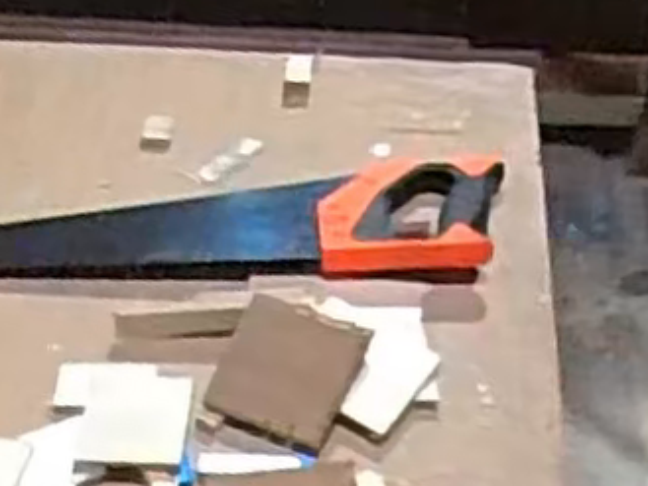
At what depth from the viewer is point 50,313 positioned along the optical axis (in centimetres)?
92.4

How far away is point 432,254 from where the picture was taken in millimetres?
940

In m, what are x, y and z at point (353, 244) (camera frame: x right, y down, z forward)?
(0.020, 0.001, 0.934)

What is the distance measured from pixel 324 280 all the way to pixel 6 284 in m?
0.233

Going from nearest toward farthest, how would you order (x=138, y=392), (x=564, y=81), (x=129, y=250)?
(x=138, y=392) < (x=129, y=250) < (x=564, y=81)

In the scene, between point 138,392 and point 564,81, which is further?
point 564,81

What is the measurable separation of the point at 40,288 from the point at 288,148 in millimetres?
239

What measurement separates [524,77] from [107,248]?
1.307 ft

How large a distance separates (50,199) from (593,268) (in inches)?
47.98

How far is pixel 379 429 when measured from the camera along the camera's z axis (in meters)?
0.861

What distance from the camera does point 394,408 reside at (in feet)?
2.857

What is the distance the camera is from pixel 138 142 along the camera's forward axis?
3.431 ft

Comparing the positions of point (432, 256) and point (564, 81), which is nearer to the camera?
point (432, 256)

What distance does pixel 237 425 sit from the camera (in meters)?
0.853

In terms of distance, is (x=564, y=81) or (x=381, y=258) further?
(x=564, y=81)

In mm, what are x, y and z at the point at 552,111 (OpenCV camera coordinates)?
(401, -234, 2380)

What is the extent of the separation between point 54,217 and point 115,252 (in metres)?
0.065

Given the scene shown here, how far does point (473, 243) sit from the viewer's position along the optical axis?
0.936 metres

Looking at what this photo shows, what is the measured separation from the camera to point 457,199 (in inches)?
39.50

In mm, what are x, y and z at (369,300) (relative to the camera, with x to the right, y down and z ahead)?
(31, 40, 934)

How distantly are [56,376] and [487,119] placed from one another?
42.3 cm

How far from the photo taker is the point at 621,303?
1.998 metres

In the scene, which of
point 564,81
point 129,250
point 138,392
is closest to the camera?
point 138,392
